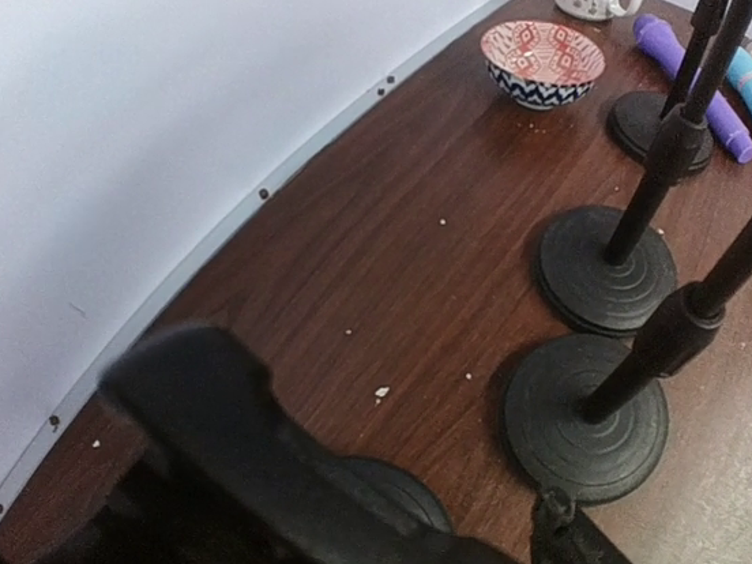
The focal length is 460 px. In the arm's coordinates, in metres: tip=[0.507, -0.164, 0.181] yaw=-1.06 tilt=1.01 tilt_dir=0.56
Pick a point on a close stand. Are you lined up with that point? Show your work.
Close stand: pixel (636, 115)
Spot straight below the gripper: (439, 531)
Error right in the picture ~ 0.200 m
Error up in the picture ~ 0.338 m
Picture right, in the arm's axes = (cos(yaw), sin(yaw)) = (cos(-1.06), sin(-1.06)) = (0.489, -0.872)
Picture up, in the arm's axes = (-sin(yaw), cos(yaw)) = (0.872, 0.489)
Move = error right * picture right + error up * picture up = 0.200 * (0.489, -0.872) + 0.338 * (0.872, 0.489) = (0.393, -0.009) m
Goal = tip + move = (0.507, -0.164) + (0.393, -0.009) = (0.900, -0.173) m
Length of the move = sqrt(0.393**2 + (-0.009)**2) = 0.393 m
Lined up (within 0.02 m)? 0.393 >= 0.02, so no
